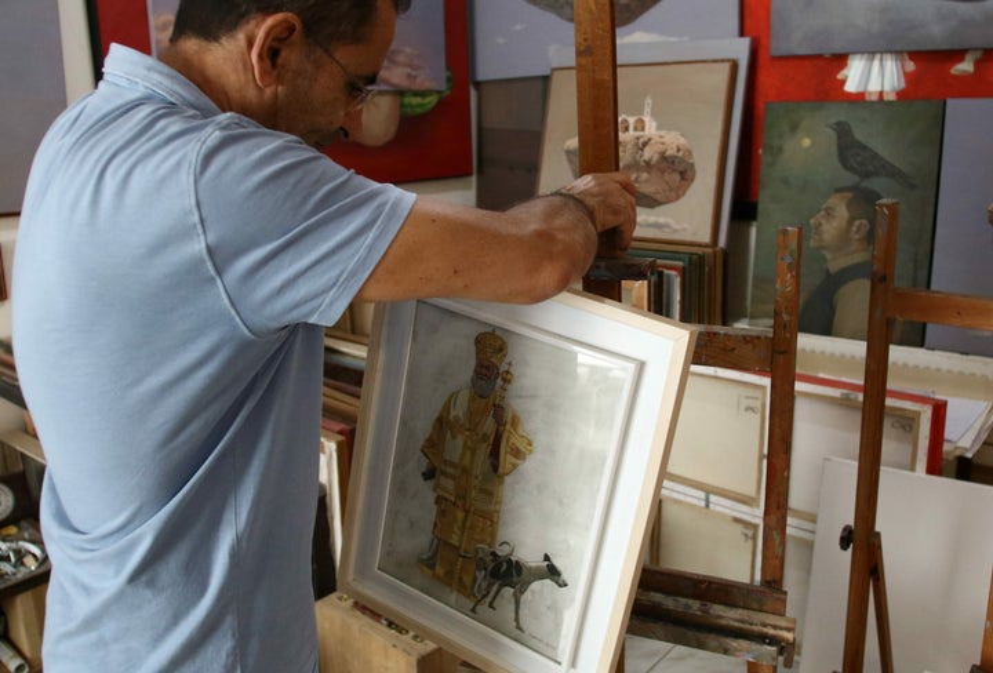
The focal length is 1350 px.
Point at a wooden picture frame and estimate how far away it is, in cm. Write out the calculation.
Position in the image: (679, 133)
Edges: (550, 77), (723, 181)
Span in pixels = sqrt((723 - 550)^2 + (181 - 77)^2) = 202 px
Real span ≈ 42.5 cm
Distance = focal length * real span / span in pixels = 1350 * 42.5 / 202 = 284.0 cm
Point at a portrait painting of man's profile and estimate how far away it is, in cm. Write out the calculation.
Position in the image: (843, 203)
Edges: (810, 333), (873, 104)
Span in pixels = sqrt((873 - 810)^2 + (333 - 104)^2) = 238 px
Real span ≈ 45.9 cm
Distance = focal length * real span / span in pixels = 1350 * 45.9 / 238 = 260.4 cm
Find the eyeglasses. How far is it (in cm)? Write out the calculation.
Position in the image: (353, 84)
Edges: (319, 46), (366, 102)
Span in pixels = sqrt((366 - 319)^2 + (102 - 46)^2) = 73 px
Real span ≈ 7.9 cm
Distance = focal length * real span / span in pixels = 1350 * 7.9 / 73 = 146.1 cm
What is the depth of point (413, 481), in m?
1.703
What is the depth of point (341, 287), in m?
1.294
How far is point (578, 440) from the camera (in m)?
1.545
